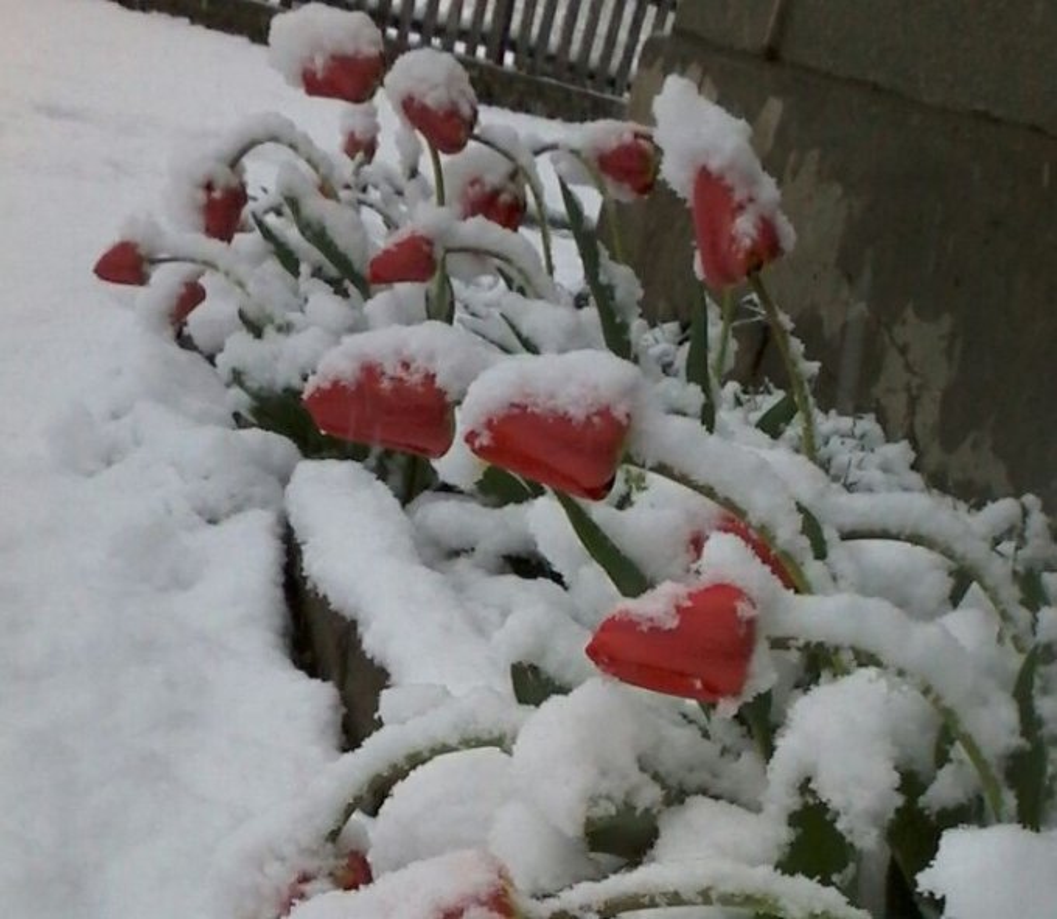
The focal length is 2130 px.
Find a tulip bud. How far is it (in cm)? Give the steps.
Location: (681, 642)
Endpoints: (586, 649), (754, 636)
Size in the image = sqrt((754 - 586)**2 + (649 - 636)**2) = 169 px
Real size ~ 5.5 cm
Distance from the camera = focal length * real size / size in the image = 2130 * 5.5 / 169 = 69.3 cm
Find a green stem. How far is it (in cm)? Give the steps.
Location: (788, 366)
Endpoints: (757, 272), (816, 462)
Size in the image = sqrt((816 - 757)**2 + (462 - 272)**2) = 199 px
Real size ~ 9.9 cm
Distance from the camera = focal length * real size / size in the image = 2130 * 9.9 / 199 = 106.0 cm
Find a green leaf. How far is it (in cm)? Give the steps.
Location: (1031, 751)
Endpoints: (1028, 652), (1032, 829)
Size in the image = sqrt((1032 - 1028)**2 + (829 - 652)**2) = 177 px
Real size ~ 6.7 cm
Distance from the camera = focal length * real size / size in the image = 2130 * 6.7 / 177 = 80.6 cm
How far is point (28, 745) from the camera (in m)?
1.052
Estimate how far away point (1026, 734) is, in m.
0.813
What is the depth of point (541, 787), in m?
0.796
